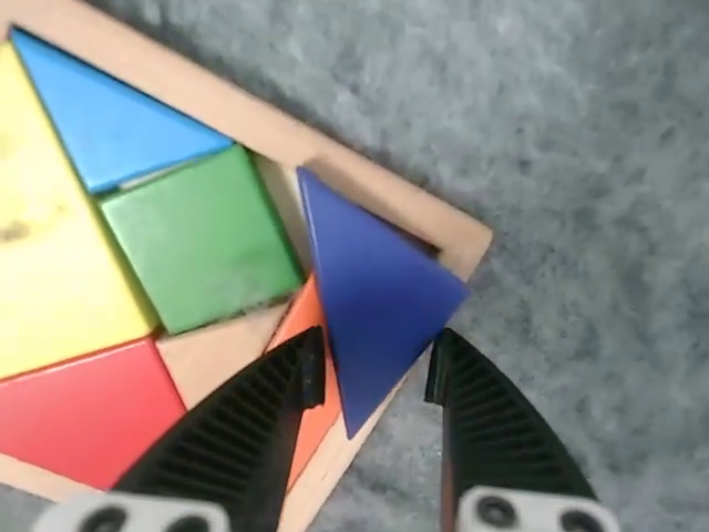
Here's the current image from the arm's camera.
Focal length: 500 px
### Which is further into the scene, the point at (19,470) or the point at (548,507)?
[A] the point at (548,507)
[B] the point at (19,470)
B

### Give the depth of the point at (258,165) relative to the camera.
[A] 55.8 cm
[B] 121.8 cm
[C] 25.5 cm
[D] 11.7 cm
D

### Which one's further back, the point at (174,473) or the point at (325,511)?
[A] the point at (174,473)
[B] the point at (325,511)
B

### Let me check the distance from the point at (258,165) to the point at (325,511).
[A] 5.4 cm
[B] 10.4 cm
B

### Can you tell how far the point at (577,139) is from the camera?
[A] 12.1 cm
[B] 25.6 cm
A

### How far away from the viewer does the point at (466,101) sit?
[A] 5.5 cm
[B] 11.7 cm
B

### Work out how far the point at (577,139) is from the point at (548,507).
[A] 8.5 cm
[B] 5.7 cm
A

